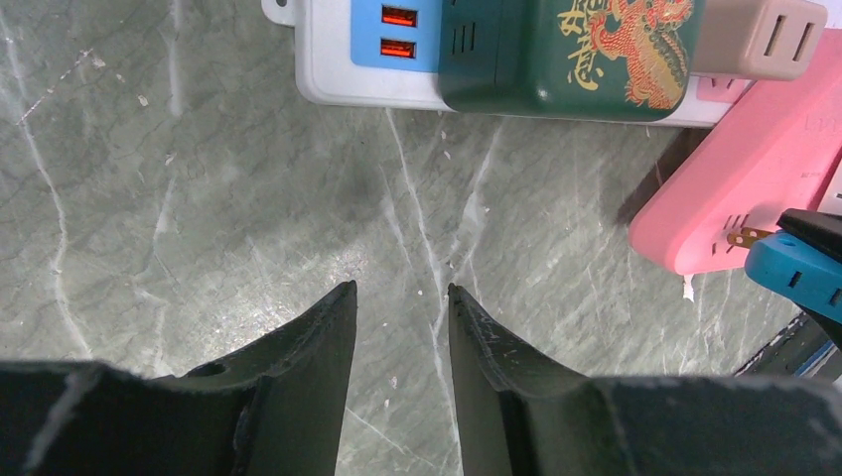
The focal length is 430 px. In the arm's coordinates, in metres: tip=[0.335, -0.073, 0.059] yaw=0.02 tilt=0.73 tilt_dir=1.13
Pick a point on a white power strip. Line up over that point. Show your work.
White power strip: at (341, 83)
Spot straight below the gripper: (365, 253)
Error right in the picture ≈ -0.016 m
Error up in the picture ≈ 0.069 m
Picture right, in the arm's axes = (cos(yaw), sin(yaw)) = (cos(0.02), sin(0.02)) = (1.000, 0.020)
Picture up, in the arm's axes = (-sin(yaw), cos(yaw)) = (-0.020, 1.000)
Move = error right × picture right + error up × picture up = -0.016 × (1.000, 0.020) + 0.069 × (-0.020, 1.000) = (-0.017, 0.069) m
Goal = tip + move = (0.335, -0.073) + (-0.017, 0.069) = (0.318, -0.004) m
Length of the move = √((-0.017)² + 0.069²) = 0.071 m
Lined up already (within 0.02 m)? 0.071 ≥ 0.02, so no
